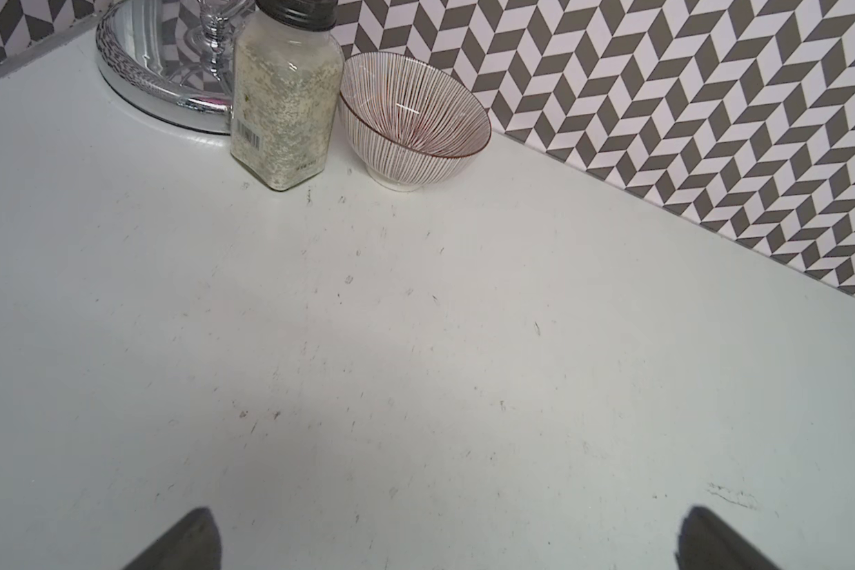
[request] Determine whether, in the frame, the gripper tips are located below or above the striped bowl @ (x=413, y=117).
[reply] Below.
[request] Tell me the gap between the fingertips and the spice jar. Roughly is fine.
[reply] About 239 millimetres.
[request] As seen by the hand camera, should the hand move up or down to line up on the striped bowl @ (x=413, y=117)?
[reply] Up.
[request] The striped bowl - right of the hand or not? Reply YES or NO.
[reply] NO.
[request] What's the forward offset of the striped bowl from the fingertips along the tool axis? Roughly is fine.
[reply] About 325 millimetres.
